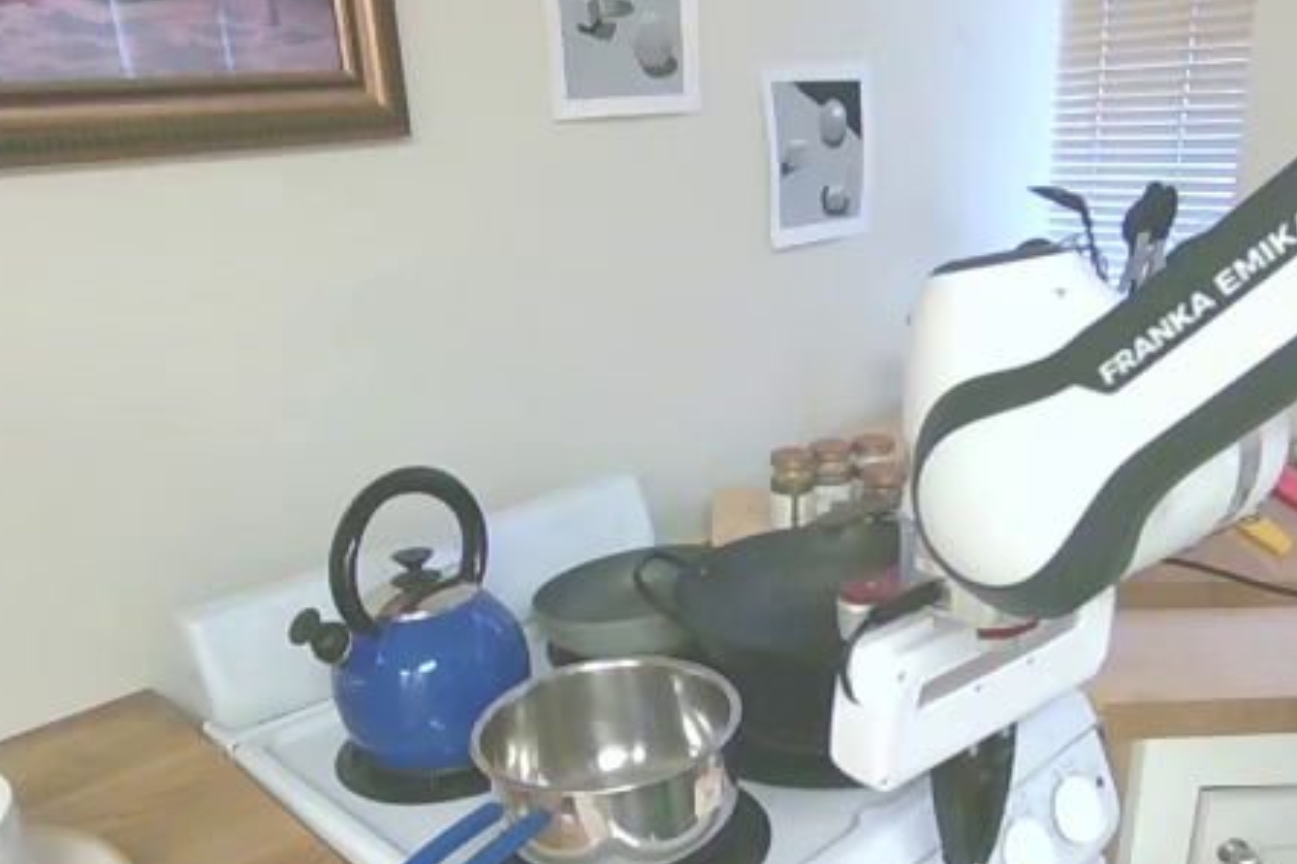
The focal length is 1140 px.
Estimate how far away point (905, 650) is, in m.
0.561
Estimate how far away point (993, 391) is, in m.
0.436
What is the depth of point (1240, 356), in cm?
36.9
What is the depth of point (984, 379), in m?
0.445
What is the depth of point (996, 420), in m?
0.432
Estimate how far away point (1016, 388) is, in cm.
42.7
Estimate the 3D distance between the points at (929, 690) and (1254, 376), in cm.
25.4
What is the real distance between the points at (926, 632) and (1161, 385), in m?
0.210
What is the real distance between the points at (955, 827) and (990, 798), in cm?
2.6
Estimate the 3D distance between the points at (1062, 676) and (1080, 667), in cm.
1.7
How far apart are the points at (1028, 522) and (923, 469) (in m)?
0.052
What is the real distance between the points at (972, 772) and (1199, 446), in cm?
29.2
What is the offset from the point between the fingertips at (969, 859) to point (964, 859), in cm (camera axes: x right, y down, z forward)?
-0.7, -0.3, -1.4
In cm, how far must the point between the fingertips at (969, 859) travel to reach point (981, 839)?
2.5
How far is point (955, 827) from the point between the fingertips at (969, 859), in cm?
3.5
